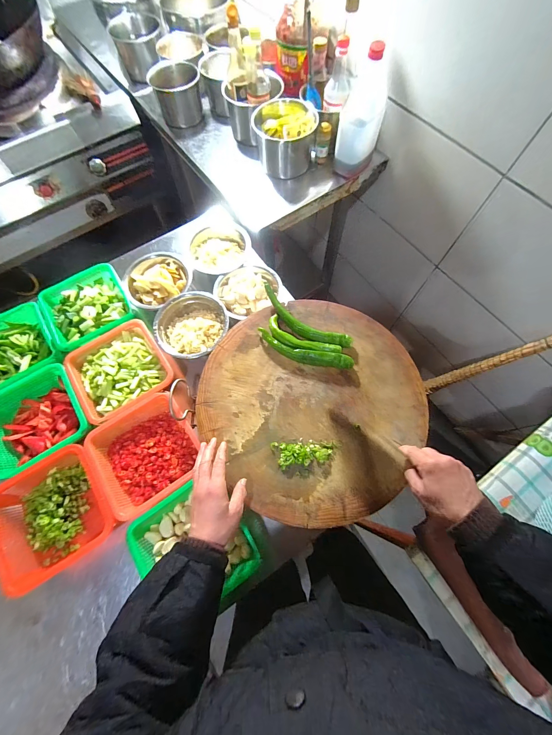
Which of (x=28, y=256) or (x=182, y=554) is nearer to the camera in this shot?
(x=182, y=554)

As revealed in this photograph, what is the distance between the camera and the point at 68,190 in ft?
3.54

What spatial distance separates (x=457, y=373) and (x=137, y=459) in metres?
0.99

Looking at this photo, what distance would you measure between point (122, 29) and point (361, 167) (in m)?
0.93

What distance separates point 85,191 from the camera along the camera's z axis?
3.694 feet

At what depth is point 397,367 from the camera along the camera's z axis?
522mm

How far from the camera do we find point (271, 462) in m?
0.48

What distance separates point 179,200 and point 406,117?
1093 mm

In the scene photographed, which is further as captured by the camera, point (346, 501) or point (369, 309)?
point (369, 309)

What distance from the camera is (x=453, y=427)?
4.358 ft

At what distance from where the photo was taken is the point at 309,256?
1468mm

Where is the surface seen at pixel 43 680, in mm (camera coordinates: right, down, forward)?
(-356, 481, 432)

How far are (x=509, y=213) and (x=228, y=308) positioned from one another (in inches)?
28.08

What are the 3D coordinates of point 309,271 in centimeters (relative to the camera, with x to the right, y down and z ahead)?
(18.1, -51.7, 150.9)

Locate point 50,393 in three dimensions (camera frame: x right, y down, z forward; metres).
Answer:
(-0.453, 0.053, 0.565)

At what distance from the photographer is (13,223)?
1092mm

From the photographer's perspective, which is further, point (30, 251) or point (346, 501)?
point (30, 251)

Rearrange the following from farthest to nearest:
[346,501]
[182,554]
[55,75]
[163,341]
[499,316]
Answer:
[55,75] > [499,316] > [163,341] > [346,501] > [182,554]

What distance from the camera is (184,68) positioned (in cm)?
86.5

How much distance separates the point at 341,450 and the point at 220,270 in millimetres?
490

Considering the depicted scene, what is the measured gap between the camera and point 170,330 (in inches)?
24.18

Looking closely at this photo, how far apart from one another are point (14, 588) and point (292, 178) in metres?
1.10

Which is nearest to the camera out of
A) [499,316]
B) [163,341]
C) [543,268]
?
[163,341]
